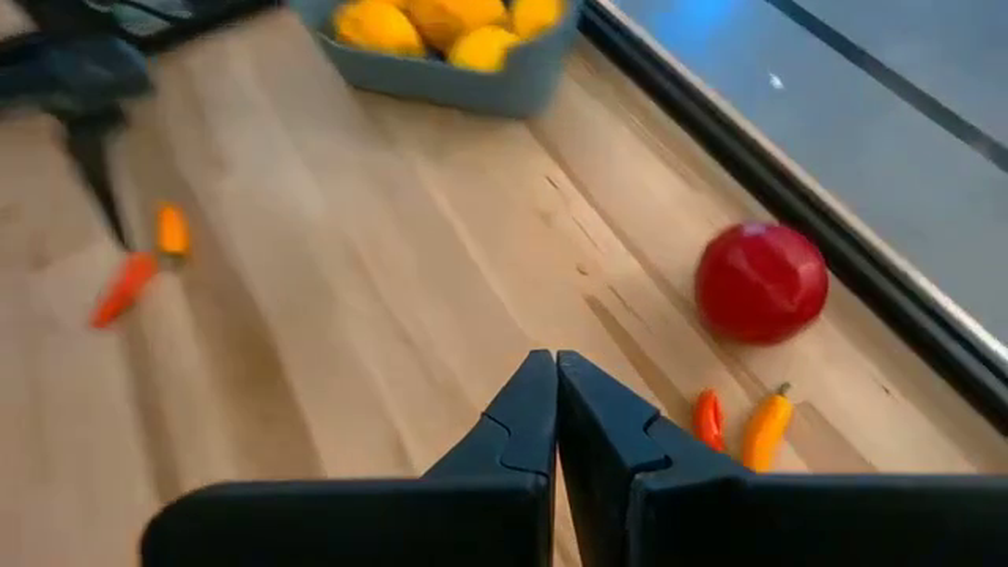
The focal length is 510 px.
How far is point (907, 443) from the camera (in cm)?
26.7
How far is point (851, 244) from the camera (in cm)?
30.9
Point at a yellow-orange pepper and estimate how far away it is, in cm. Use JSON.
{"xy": [772, 418], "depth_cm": 26.7}
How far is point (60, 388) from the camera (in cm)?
30.7
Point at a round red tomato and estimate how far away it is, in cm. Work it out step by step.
Position in the image: (761, 273)
Endpoints: (753, 343), (770, 224)
Size in the image = √((770 − 753)² + (343 − 224)²) = 120 px
Real size ≈ 6.4 cm
Distance = focal length × real size ÷ size in the image = 510 × 6.4 ÷ 120 = 27.2 cm
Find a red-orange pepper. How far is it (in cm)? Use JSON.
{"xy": [709, 418], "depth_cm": 27.0}
